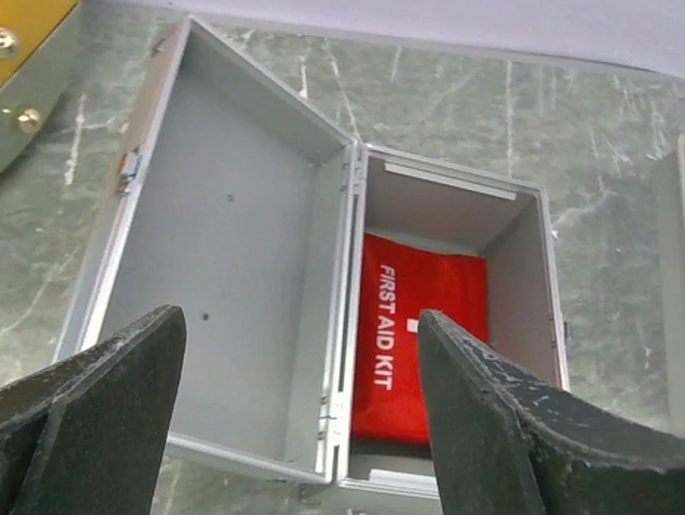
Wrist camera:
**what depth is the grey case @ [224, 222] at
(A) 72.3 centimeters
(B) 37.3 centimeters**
B

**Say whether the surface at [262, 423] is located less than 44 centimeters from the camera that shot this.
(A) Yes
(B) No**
A

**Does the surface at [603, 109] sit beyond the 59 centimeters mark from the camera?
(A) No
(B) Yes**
B

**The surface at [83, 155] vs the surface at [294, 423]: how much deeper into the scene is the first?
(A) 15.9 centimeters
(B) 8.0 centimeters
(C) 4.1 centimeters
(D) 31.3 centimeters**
A

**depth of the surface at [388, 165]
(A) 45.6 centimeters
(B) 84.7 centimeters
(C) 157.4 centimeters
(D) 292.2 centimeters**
A

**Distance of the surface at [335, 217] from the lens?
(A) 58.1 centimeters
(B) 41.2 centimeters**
B

